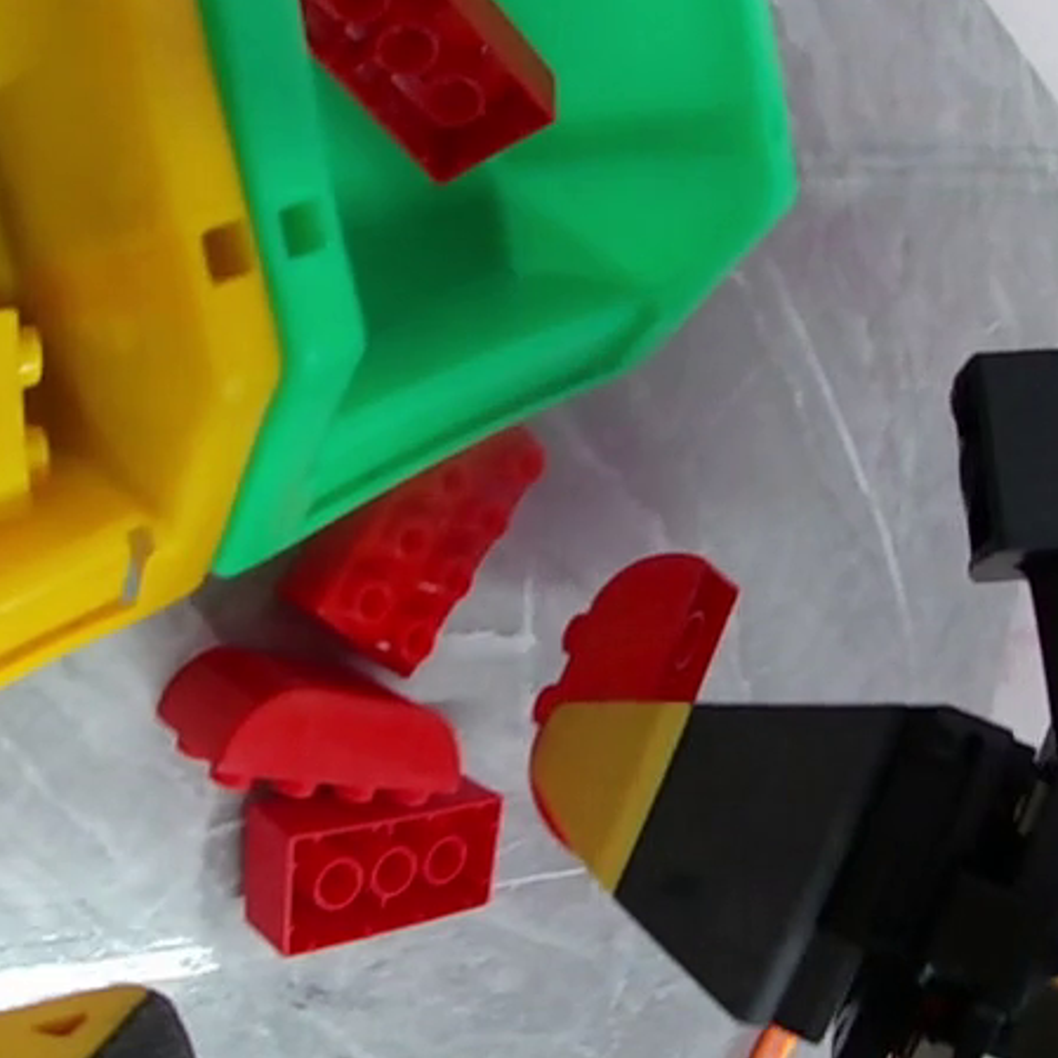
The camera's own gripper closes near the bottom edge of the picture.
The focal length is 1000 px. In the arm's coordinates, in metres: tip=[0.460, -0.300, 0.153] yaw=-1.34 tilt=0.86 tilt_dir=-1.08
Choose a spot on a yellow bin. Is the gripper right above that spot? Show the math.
Yellow bin: pixel (144, 269)
Going straight down, the gripper lands at: (92, 674)
Error right in the image ≈ -0.008 m (as if seen from straight overhead; perspective puts the point's pixel right of the landing spot)
Error up in the image ≈ 0.076 m
Image right, in the arm's axes = (cos(yaw), sin(yaw)) = (cos(-1.34), sin(-1.34)) = (0.229, -0.973)
Image up, in the arm's axes = (-sin(yaw), cos(yaw)) = (0.973, 0.229)
Move = error right * image right + error up * image up = -0.008 * (0.229, -0.973) + 0.076 * (0.973, 0.229) = (0.072, 0.025) m
Goal = tip + move = (0.460, -0.300) + (0.072, 0.025) = (0.532, -0.275) m
Distance to move = sqrt(0.072^2 + 0.025^2) = 0.076 m
Lined up (within 0.02 m)? 0.076 >= 0.02, so no
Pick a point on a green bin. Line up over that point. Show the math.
Green bin: pixel (613, 130)
Going straight down, the gripper lands at: (92, 674)
Error right in the image ≈ 0.109 m
Error up in the image ≈ 0.106 m
Image right, in the arm's axes = (cos(yaw), sin(yaw)) = (cos(-1.34), sin(-1.34)) = (0.229, -0.973)
Image up, in the arm's axes = (-sin(yaw), cos(yaw)) = (0.973, 0.229)
Move = error right * image right + error up * image up = 0.109 * (0.229, -0.973) + 0.106 * (0.973, 0.229) = (0.128, -0.082) m
Goal = tip + move = (0.460, -0.300) + (0.128, -0.082) = (0.588, -0.382) m
Distance to move = sqrt(0.128^2 + (-0.082)^2) = 0.152 m
Lined up to begin with (within 0.02 m)? 0.152 >= 0.02, so no
